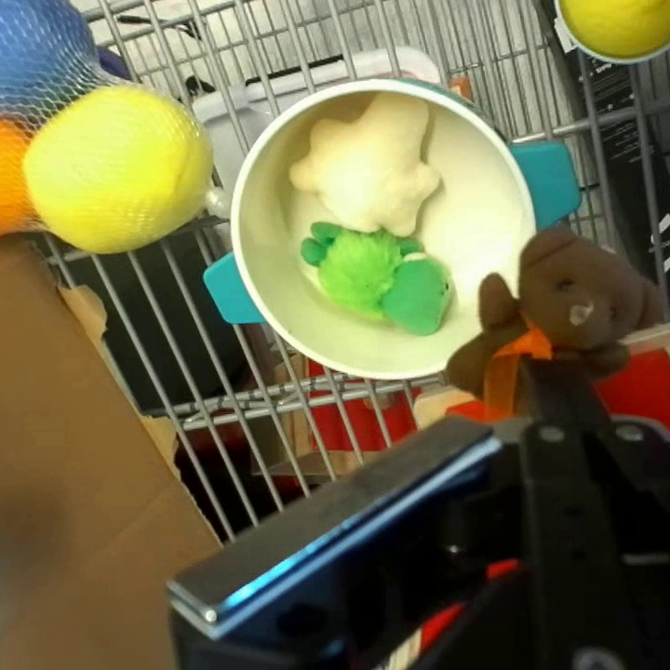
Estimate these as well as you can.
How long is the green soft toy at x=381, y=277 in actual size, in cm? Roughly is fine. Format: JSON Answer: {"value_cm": 7}
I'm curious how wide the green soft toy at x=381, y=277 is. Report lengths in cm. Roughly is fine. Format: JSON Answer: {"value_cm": 4}
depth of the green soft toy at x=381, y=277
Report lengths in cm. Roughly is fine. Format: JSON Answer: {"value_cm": 31}
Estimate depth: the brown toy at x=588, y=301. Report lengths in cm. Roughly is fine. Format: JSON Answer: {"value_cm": 17}
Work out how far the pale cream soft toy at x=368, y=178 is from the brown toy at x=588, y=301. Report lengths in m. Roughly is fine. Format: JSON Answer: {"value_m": 0.15}
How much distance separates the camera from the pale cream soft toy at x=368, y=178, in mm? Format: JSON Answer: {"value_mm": 295}
